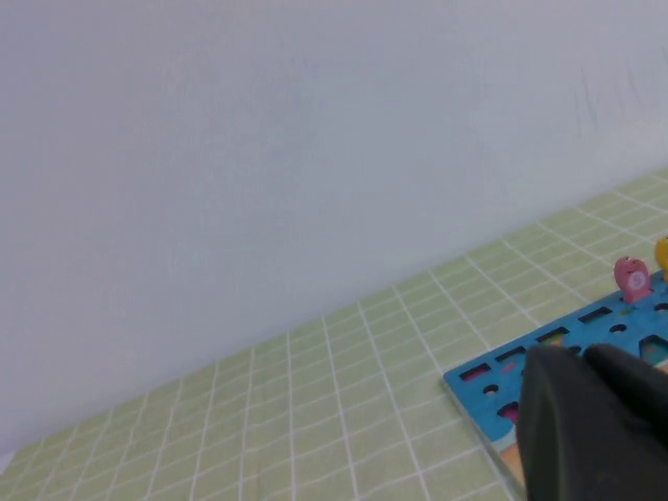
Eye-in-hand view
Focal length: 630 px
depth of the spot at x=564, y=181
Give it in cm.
80.2
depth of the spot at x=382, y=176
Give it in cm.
76.4
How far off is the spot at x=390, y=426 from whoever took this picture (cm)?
52.3
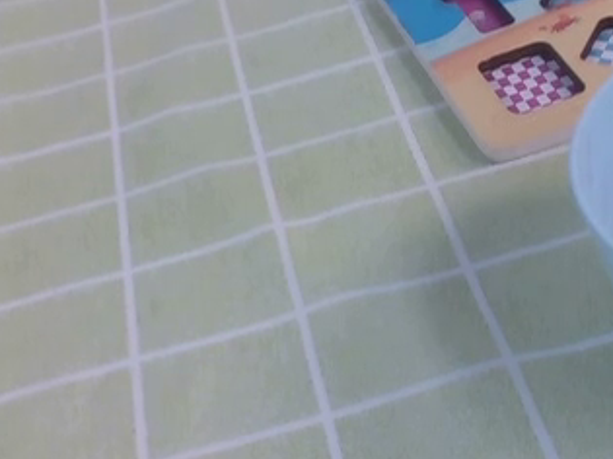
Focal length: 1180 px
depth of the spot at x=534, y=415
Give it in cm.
28.4
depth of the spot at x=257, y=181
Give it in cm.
38.5
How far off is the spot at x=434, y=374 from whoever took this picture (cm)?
30.2
